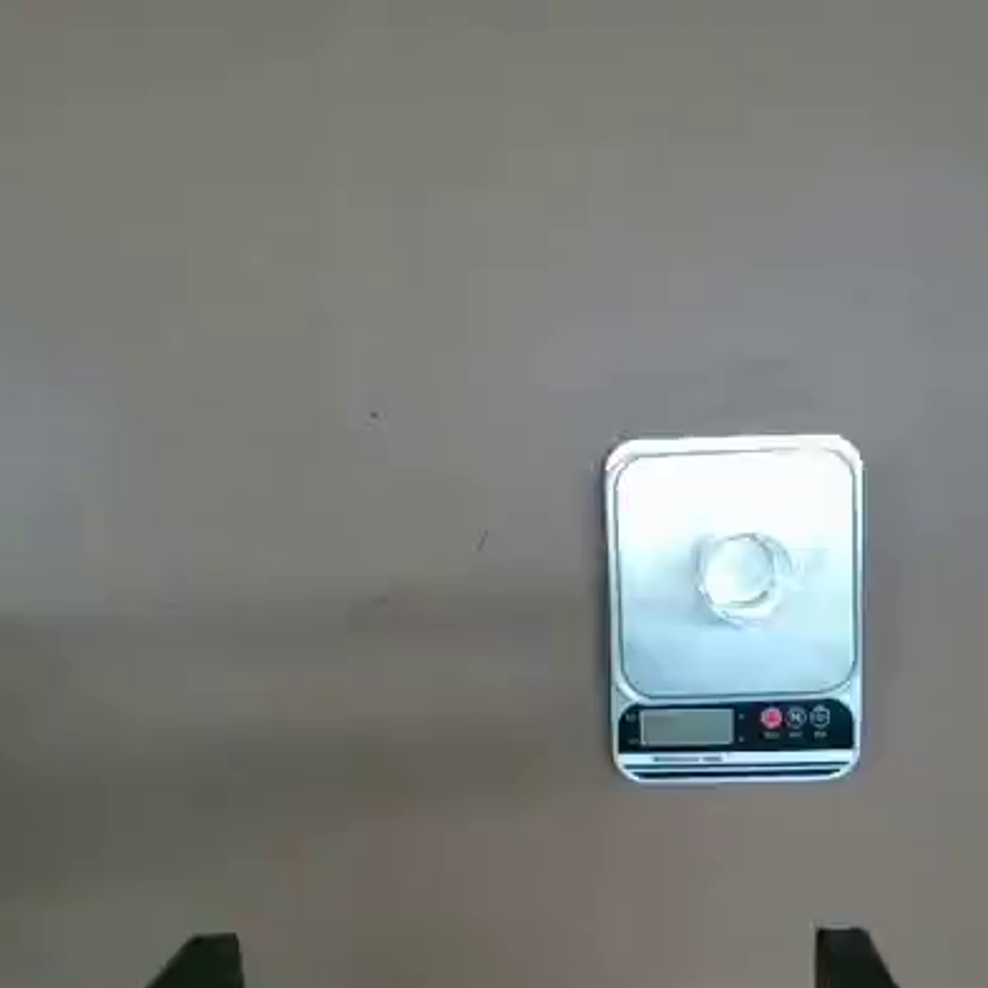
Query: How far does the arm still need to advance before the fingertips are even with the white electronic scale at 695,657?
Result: 0.405 metres
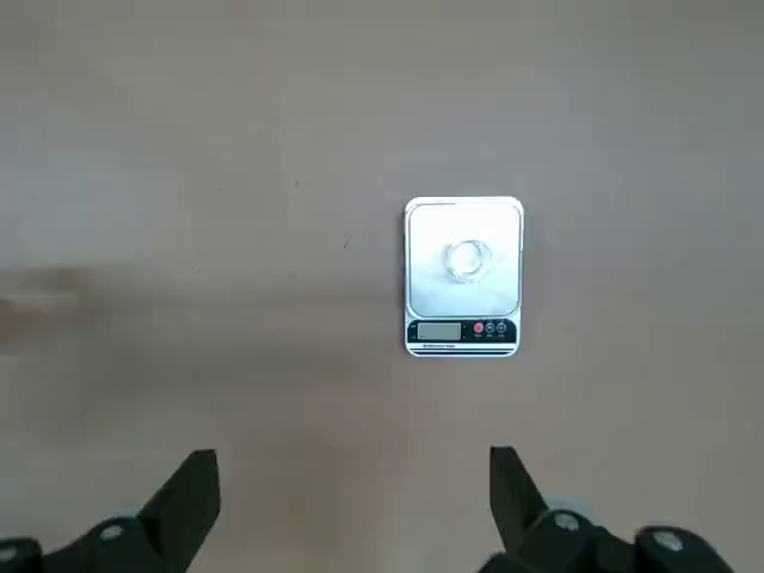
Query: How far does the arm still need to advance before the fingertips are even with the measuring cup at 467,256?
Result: 0.418 metres
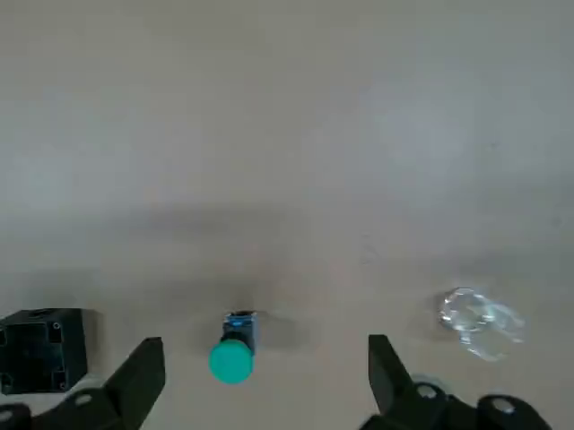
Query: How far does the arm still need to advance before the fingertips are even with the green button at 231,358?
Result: 0.133 metres
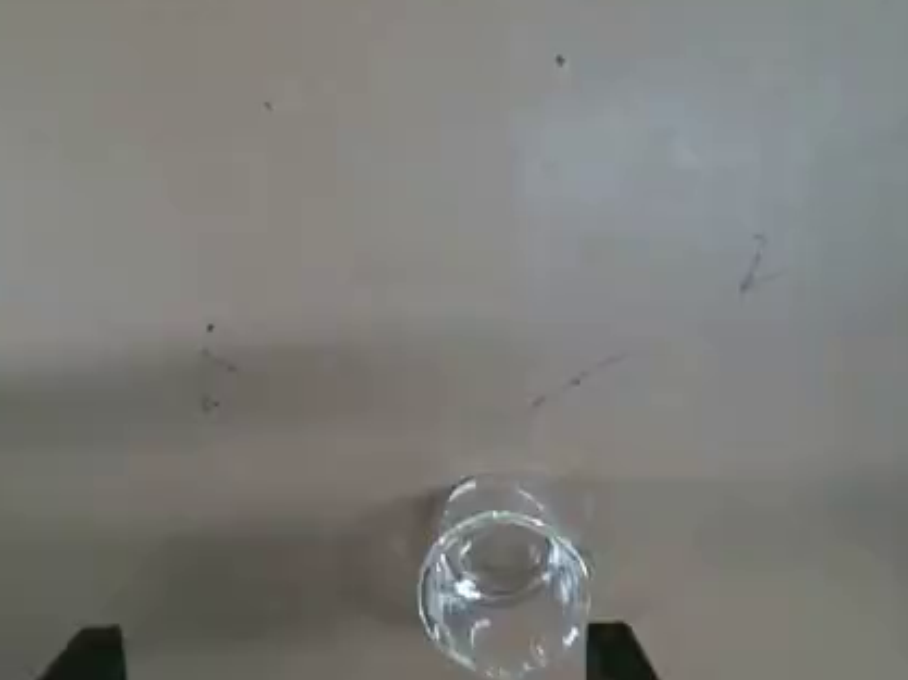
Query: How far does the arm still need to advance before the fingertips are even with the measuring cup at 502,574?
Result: 0.145 metres
